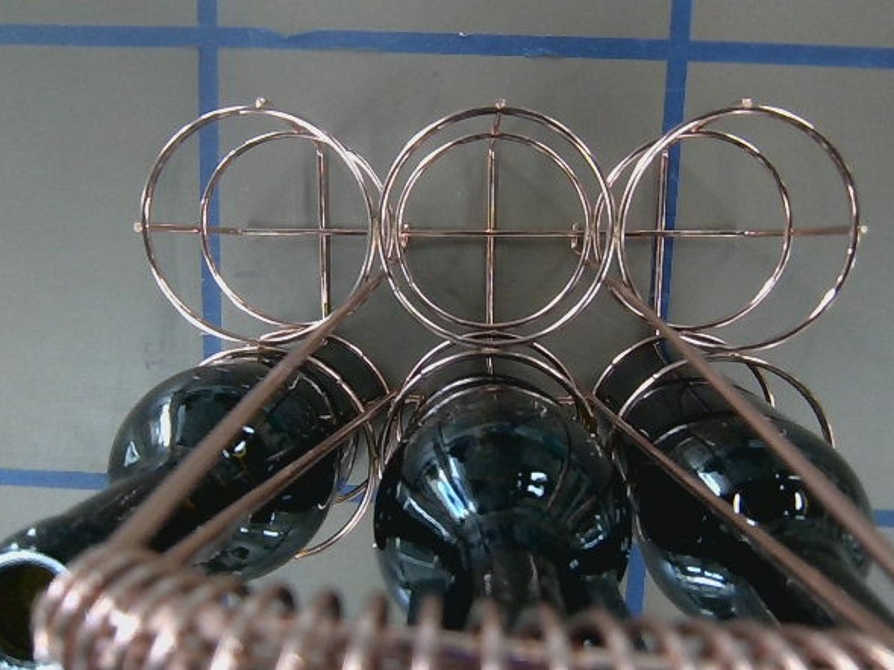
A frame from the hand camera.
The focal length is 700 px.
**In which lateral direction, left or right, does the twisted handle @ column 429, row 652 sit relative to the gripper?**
left

